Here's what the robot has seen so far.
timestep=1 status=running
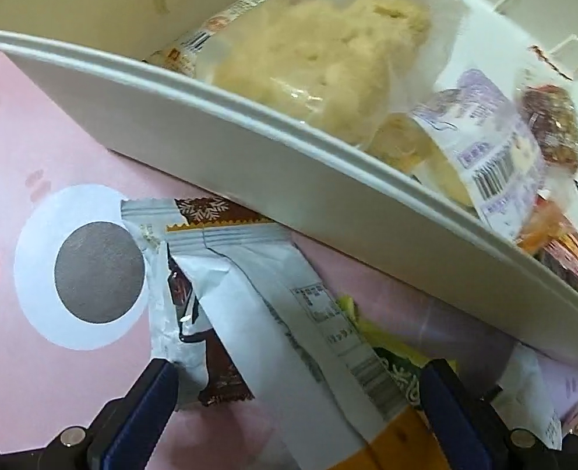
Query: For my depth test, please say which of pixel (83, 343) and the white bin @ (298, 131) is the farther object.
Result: Pixel (83, 343), it's more distant.
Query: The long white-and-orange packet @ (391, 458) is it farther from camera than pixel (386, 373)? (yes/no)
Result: no
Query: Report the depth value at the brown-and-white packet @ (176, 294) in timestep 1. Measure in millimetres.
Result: I'd estimate 112 millimeters.
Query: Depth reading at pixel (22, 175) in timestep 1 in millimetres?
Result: 128 millimeters.
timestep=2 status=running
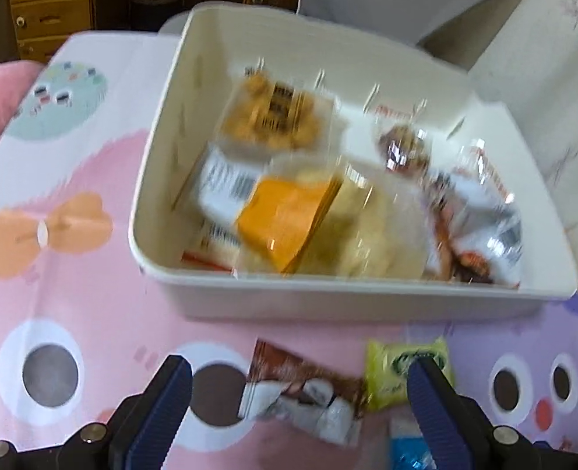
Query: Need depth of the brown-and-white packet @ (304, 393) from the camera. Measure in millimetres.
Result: 192 millimeters or so.
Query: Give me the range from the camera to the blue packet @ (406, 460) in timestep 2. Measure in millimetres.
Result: Estimated at 191 millimeters.
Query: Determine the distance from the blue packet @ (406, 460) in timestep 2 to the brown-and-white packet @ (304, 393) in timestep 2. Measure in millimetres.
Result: It comes to 87 millimeters.
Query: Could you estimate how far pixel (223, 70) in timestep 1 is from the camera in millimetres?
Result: About 105 millimeters from the camera.
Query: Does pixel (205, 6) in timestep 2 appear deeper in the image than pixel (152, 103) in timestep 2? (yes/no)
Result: no
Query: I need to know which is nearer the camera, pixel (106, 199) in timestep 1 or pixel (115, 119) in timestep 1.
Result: Pixel (115, 119) in timestep 1, by the look of it.
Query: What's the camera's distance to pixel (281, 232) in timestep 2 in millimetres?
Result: Maybe 164 millimeters.
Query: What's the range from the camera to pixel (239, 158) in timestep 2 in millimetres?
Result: 241 millimeters or so.
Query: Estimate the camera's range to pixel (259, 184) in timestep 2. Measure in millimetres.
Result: I'd say 184 millimeters.
